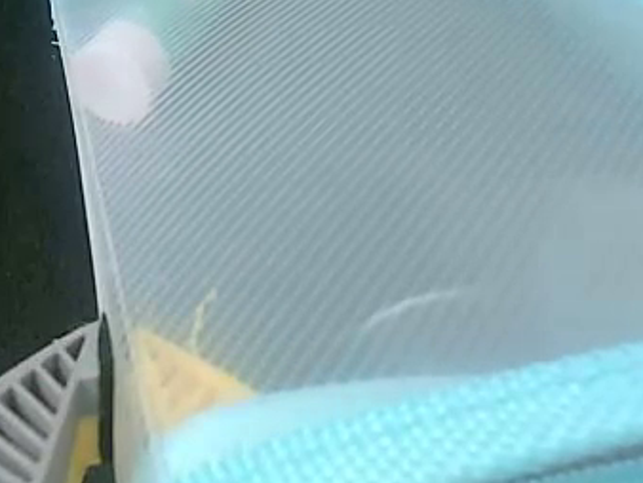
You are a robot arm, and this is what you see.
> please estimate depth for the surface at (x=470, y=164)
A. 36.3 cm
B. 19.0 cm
B
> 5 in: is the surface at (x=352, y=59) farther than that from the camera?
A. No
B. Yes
B
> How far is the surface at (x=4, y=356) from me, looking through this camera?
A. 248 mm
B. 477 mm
A
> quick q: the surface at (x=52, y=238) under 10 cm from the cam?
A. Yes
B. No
B
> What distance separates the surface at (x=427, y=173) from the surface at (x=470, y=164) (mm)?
10 mm
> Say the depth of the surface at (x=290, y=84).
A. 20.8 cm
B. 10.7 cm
A
